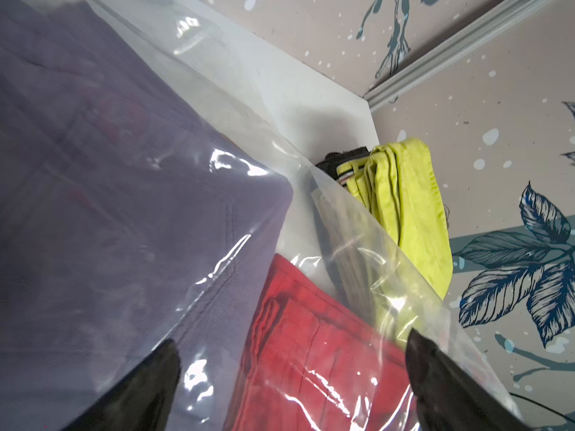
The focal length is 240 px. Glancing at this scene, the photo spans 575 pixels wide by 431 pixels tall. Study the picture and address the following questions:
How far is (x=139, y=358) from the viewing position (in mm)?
175

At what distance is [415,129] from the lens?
0.660 meters

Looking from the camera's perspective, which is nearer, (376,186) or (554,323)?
(376,186)

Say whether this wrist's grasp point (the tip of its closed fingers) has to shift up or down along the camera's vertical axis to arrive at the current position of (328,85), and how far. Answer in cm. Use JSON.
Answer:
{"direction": "up", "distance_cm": 32.7}

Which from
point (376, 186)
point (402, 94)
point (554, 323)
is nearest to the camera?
point (376, 186)

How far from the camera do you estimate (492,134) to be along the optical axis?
54.5 centimetres

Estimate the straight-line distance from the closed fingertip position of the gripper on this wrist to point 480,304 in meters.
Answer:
0.705

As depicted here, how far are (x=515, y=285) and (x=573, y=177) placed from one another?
240 mm

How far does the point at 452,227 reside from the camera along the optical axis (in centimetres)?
62.0

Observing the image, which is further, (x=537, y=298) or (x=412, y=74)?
(x=412, y=74)

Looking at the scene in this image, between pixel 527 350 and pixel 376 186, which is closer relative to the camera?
pixel 376 186

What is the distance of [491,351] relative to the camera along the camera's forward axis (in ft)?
1.919

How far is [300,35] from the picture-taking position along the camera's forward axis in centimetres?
47.5

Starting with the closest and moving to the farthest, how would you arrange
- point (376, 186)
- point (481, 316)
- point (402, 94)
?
point (376, 186)
point (481, 316)
point (402, 94)

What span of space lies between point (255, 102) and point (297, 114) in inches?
3.77

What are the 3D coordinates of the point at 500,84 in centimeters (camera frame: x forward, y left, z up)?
(52.8, -48.3, 27.7)

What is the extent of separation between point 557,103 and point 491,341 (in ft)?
1.689

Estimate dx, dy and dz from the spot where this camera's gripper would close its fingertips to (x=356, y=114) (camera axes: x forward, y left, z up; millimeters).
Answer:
(519, -175, 293)

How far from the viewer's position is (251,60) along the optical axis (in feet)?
1.239

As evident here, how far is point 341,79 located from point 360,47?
85mm

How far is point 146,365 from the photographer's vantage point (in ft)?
0.259

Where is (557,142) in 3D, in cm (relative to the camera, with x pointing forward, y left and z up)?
(47.6, -55.2, 13.9)

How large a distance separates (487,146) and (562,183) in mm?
150

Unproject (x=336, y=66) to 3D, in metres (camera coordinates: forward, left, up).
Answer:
(0.586, -0.121, 0.343)

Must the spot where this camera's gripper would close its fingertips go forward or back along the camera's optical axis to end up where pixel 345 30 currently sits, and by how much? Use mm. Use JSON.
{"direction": "forward", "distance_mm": 407}

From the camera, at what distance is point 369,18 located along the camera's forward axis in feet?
1.620

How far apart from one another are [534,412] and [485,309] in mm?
219
